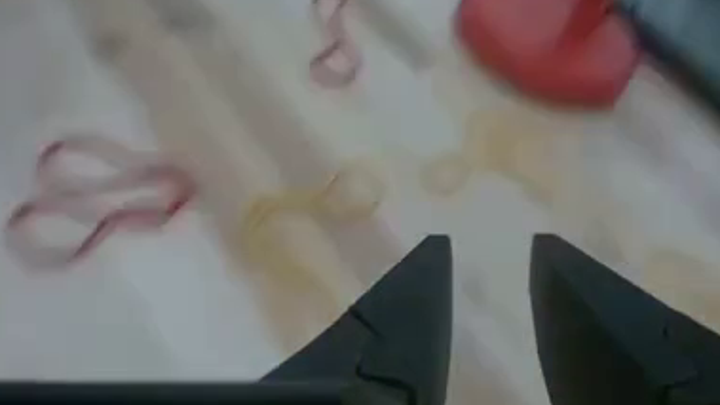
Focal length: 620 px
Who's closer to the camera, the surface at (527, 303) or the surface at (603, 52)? the surface at (527, 303)
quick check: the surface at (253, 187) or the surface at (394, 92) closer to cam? the surface at (253, 187)
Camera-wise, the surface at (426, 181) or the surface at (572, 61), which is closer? the surface at (426, 181)
